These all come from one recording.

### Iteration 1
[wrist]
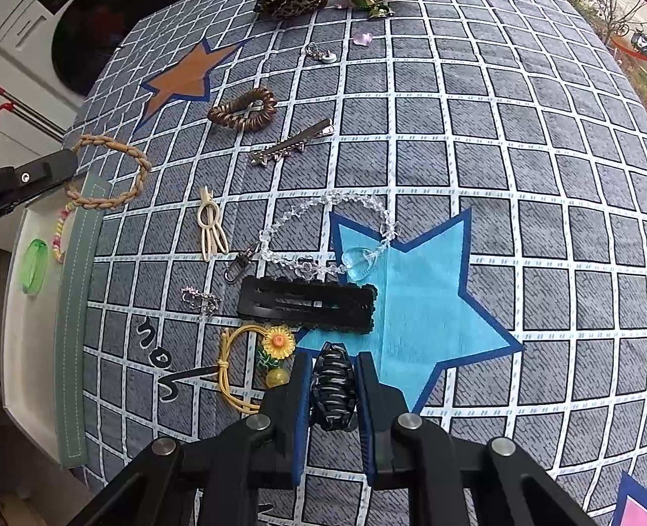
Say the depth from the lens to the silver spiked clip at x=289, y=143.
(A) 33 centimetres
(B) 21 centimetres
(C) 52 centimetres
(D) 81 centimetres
(B) 21 centimetres
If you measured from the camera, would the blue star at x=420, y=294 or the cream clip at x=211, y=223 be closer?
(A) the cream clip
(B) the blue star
(B) the blue star

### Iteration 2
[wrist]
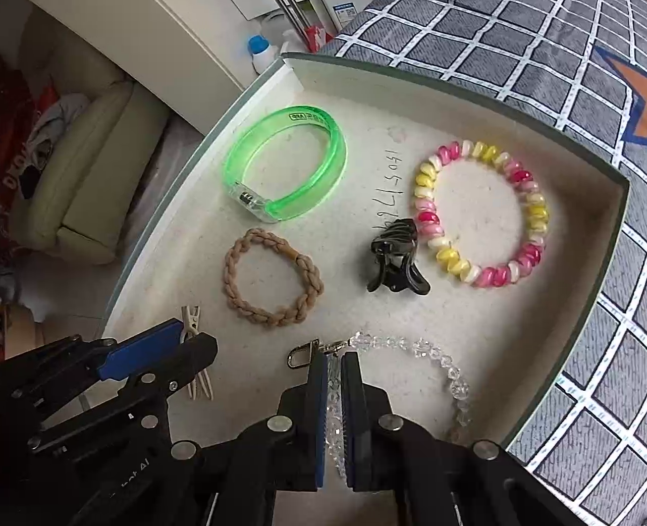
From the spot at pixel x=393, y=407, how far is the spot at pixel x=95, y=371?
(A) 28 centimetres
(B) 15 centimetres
(B) 15 centimetres
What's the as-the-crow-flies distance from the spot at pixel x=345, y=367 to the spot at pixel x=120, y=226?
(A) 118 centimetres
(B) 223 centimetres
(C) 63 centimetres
(A) 118 centimetres
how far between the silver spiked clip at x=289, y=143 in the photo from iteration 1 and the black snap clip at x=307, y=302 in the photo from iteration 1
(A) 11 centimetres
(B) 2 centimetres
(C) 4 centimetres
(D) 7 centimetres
(A) 11 centimetres
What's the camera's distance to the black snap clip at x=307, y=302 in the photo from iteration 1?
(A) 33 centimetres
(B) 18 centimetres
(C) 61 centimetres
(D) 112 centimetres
(B) 18 centimetres
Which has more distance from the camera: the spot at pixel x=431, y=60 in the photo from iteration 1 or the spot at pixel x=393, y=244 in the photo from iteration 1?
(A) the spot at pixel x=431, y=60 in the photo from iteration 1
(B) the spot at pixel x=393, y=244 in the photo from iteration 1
(A) the spot at pixel x=431, y=60 in the photo from iteration 1
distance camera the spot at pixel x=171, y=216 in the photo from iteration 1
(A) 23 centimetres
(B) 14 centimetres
(A) 23 centimetres
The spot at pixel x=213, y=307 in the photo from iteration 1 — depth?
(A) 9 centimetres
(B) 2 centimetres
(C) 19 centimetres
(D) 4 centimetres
(C) 19 centimetres
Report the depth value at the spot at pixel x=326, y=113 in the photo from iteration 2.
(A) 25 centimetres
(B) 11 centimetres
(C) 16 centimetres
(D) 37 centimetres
(C) 16 centimetres
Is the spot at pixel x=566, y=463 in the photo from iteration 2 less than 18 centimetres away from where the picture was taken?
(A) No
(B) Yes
(B) Yes
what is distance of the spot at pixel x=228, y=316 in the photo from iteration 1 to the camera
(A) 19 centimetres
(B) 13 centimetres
(A) 19 centimetres
